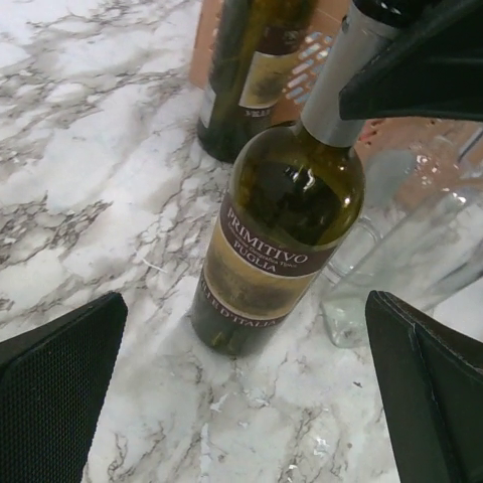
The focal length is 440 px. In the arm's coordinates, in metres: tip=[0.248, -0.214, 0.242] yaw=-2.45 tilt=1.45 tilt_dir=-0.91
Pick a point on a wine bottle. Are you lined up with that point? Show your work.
Wine bottle: at (263, 25)
Where the gripper would land, going straight down: (174, 427)
Gap right in the picture ≈ 0.023 m
Gap up in the picture ≈ 0.265 m
Picture right, in the arm's axes = (cos(yaw), sin(yaw)) = (cos(-2.45), sin(-2.45)) = (-0.770, -0.638)
Picture up, in the arm's axes = (-sin(yaw), cos(yaw)) = (0.638, -0.770)
Move = gap right × picture right + gap up × picture up = 0.023 × (-0.770, -0.638) + 0.265 × (0.638, -0.770) = (0.151, -0.219) m
New position = tip + move = (0.248, -0.214) + (0.151, -0.219) = (0.399, -0.433) m
Length of the move = √(0.151² + (-0.219)²) = 0.266 m
Lined up (within 0.02 m)? 0.266 ≥ 0.02, so no
